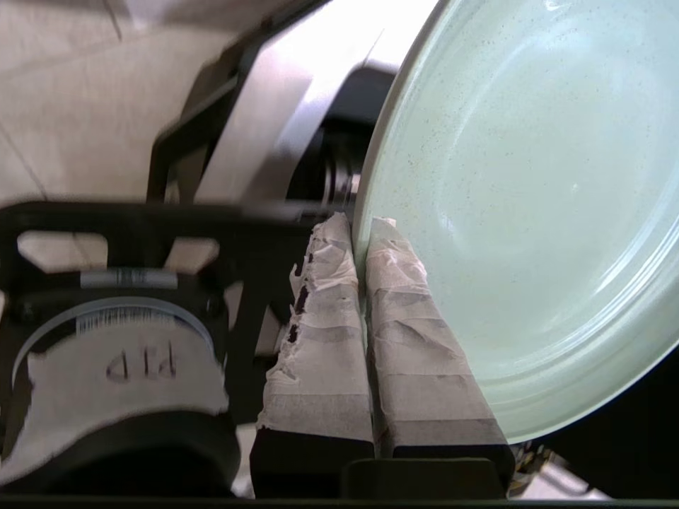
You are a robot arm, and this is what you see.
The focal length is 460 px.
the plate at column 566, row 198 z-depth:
20.5 cm.
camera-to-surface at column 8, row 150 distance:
57.5 cm.
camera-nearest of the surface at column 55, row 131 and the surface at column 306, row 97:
The surface at column 306, row 97.
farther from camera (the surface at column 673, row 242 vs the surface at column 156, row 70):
The surface at column 156, row 70.
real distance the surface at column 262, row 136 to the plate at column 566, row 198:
31.6 cm.
